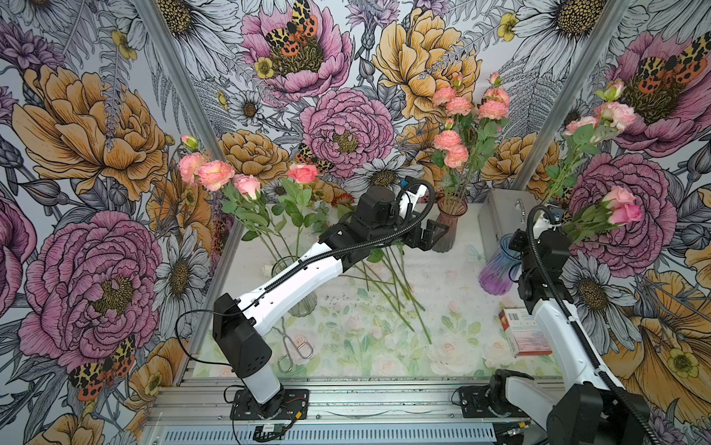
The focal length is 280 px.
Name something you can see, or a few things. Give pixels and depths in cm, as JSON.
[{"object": "grey metal box", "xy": [501, 213], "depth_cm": 100.1}, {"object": "dark pink glass vase", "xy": [450, 207], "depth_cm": 98.3}]
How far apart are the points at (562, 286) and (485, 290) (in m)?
0.39
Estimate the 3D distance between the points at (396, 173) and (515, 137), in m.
0.45
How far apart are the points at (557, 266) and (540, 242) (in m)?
0.06
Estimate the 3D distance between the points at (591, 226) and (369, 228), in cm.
55.6
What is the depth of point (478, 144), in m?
0.85
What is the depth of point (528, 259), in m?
0.65
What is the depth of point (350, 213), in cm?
56.0
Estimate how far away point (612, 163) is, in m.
0.76
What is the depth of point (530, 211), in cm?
56.0
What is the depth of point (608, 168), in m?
0.77
